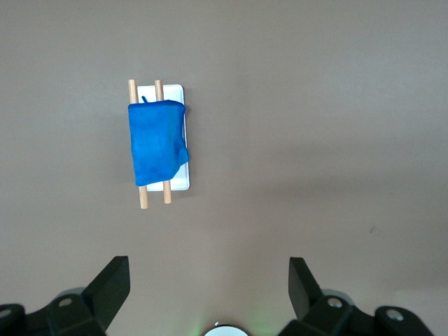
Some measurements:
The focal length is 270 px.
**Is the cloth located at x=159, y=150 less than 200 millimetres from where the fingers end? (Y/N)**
N.

